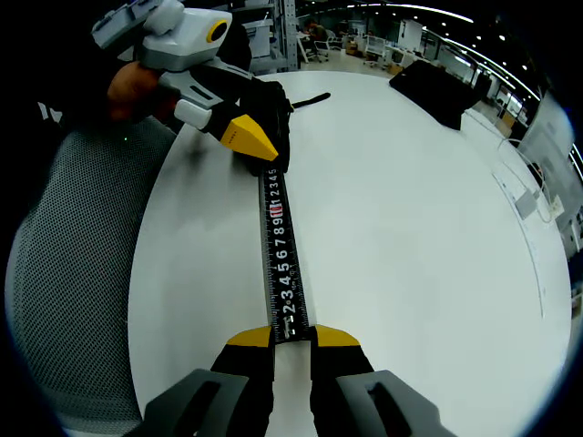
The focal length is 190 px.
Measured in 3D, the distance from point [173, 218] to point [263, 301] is 12.6 centimetres.
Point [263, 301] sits 13.3 centimetres from the camera.
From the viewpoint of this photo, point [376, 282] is 13.5 centimetres away.
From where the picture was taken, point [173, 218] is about 17.2 centimetres away.
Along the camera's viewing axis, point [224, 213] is 17.0 centimetres out.
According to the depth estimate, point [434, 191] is 17.2 centimetres from the camera.
